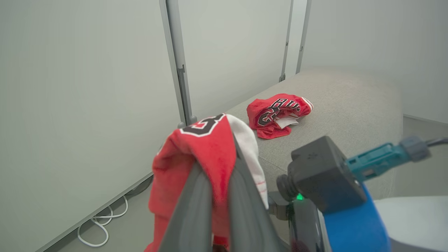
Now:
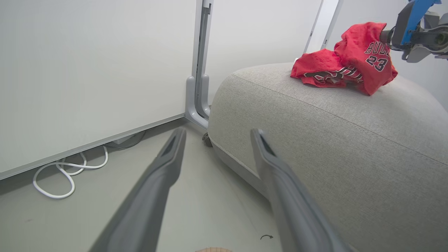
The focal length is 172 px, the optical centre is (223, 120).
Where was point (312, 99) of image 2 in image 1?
[262, 153]
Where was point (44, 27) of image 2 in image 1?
[63, 135]
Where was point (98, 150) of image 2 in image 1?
[120, 200]
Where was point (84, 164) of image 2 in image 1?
[111, 214]
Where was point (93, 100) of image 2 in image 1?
[108, 168]
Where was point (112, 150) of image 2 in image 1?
[130, 196]
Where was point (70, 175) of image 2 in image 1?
[102, 225]
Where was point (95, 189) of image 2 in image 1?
[123, 233]
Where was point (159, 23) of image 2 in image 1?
[144, 97]
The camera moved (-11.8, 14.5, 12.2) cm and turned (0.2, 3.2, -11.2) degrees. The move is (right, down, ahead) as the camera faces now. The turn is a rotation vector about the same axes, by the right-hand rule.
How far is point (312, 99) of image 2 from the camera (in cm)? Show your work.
Match in image 1: (262, 153)
Lens distortion: small
Corrected for the turn = (262, 153) rotated by (-0.2, -3.2, 11.2) degrees = (245, 159)
Shift in x = 245 - 312 = -67 px
Pixels from centre = 245 - 223 = 22 px
Depth = (focal length · move right - pixels from centre · move ahead) / shift = (172 · (-11.8) - 22 · 12.2) / (-67) = (-2029.6 - 268.4) / (-67) = -2298 / (-67) = 34.3 cm
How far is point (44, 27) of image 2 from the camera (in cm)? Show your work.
Match in image 1: (63, 135)
Lens distortion: too large to triangulate
Depth by eye ≈ 33.2 cm
